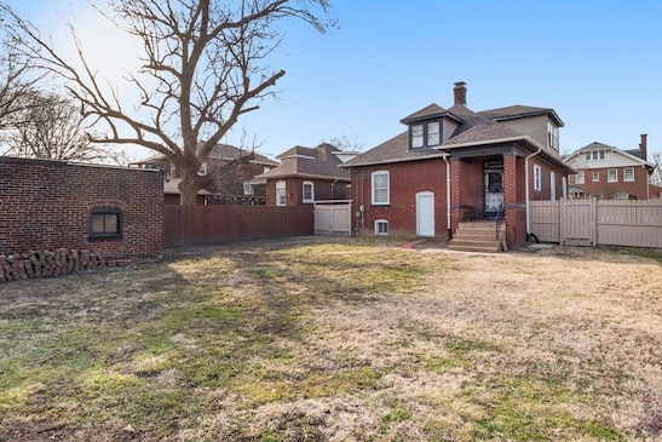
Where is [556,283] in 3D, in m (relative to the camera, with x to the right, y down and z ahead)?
(4.55, 1.27, 7.96)

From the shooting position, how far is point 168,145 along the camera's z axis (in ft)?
56.5

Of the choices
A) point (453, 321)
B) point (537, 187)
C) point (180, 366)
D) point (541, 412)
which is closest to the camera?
point (541, 412)

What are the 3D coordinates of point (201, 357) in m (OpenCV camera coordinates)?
(-1.38, 1.45, 4.20)

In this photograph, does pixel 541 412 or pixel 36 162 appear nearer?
pixel 541 412

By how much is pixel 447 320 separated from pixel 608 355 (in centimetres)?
184

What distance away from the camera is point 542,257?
12069 millimetres

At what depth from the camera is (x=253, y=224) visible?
20165 millimetres

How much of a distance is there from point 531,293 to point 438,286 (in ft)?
5.40

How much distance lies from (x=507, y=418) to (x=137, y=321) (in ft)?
16.1

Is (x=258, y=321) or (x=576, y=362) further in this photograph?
(x=258, y=321)

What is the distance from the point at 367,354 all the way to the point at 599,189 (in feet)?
153

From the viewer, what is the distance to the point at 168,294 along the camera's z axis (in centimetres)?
745

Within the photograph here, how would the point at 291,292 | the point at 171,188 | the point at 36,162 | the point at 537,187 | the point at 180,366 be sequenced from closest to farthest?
the point at 180,366, the point at 291,292, the point at 36,162, the point at 537,187, the point at 171,188

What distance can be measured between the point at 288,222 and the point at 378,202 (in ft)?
17.6

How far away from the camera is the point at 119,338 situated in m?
4.90

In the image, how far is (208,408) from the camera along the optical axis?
10.2 feet

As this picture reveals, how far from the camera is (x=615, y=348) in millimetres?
4378

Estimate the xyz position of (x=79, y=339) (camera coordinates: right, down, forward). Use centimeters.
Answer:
(-313, 147, 488)

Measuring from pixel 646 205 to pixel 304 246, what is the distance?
12.3 m

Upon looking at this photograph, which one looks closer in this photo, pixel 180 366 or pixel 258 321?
pixel 180 366

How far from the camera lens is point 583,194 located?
127 feet

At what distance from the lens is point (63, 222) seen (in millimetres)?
10407
